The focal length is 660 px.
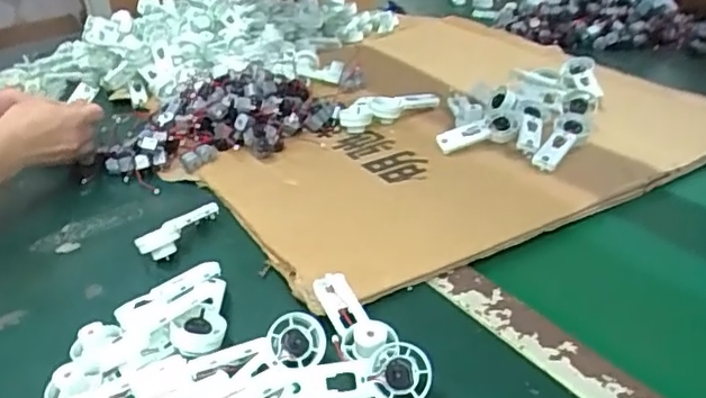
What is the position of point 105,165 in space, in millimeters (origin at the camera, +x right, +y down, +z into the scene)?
(-322, -43, 855)

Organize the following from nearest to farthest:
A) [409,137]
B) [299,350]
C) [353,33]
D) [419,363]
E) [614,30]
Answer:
[419,363] → [299,350] → [409,137] → [614,30] → [353,33]

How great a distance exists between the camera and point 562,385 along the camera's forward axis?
425 mm

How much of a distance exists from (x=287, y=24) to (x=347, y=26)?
0.347 feet

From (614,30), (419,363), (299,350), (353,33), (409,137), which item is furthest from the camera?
(353,33)

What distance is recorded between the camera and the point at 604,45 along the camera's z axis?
102.3 centimetres

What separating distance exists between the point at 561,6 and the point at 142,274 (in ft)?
2.689

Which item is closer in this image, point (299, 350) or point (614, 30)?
point (299, 350)

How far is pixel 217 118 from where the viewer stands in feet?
2.644

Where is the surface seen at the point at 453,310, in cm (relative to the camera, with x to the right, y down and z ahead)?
(7.7, 8.6, 50.6)

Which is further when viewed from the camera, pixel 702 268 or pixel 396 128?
pixel 396 128

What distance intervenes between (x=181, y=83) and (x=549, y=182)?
524 millimetres

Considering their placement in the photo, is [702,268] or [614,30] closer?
[702,268]

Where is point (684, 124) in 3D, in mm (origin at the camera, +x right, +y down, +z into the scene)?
(339, -76, 674)

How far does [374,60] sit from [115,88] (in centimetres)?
44.4

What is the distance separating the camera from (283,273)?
56.4cm

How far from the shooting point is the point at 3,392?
1.690 feet

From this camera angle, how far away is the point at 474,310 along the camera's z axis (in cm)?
50.3

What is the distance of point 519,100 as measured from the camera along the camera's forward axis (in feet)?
2.504

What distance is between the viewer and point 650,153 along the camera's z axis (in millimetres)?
661

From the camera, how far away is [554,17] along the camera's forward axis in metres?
1.052

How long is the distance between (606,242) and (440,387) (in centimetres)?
24.1

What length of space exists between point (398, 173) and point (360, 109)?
0.140 m
